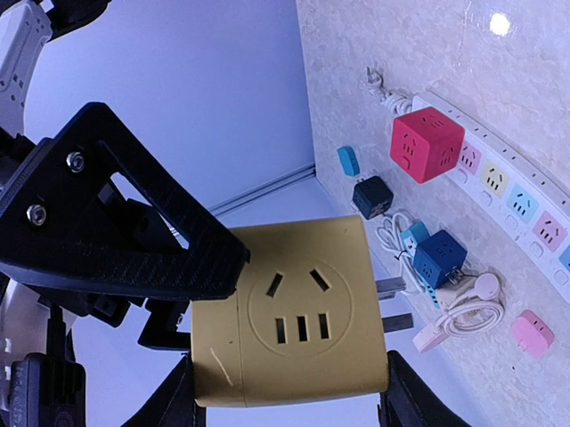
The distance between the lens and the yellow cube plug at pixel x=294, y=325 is 91 millimetres.
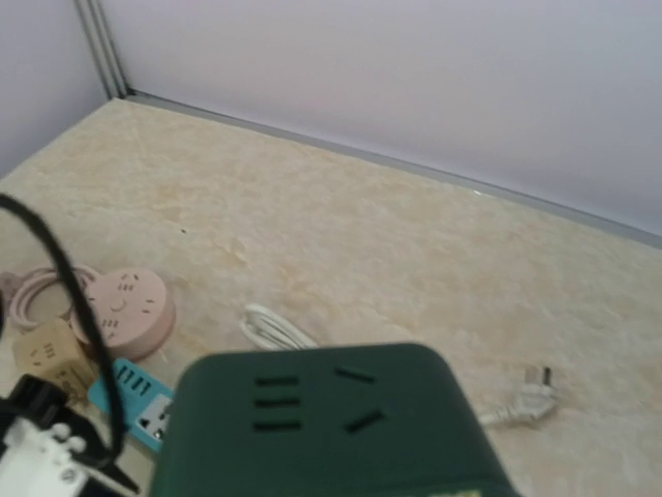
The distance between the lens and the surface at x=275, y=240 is 582 millimetres.
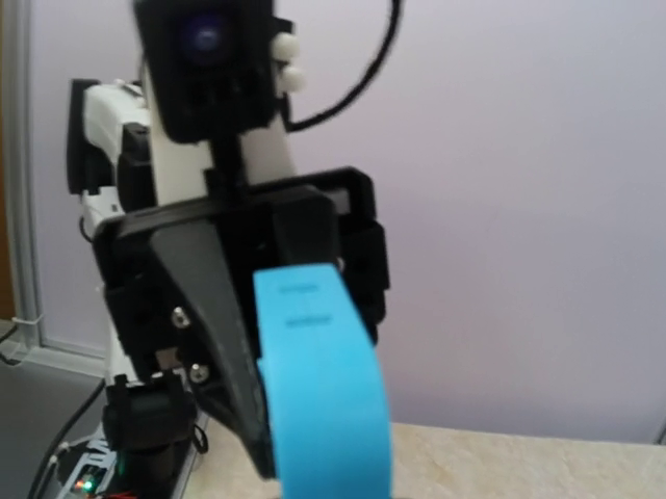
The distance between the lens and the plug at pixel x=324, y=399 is 70 millimetres.
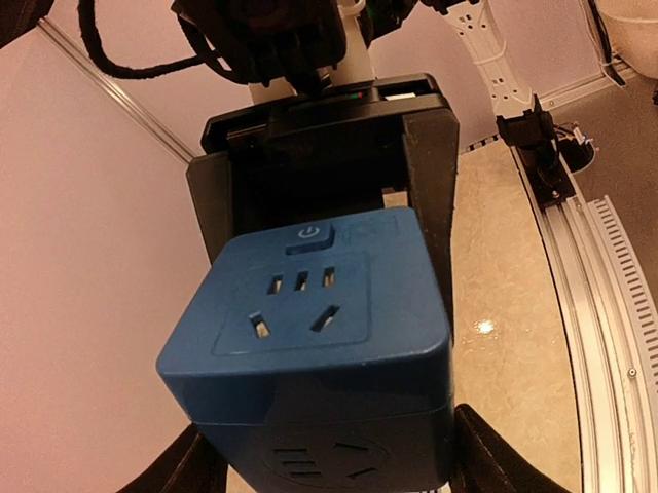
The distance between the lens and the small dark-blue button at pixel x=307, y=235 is 91 millimetres.
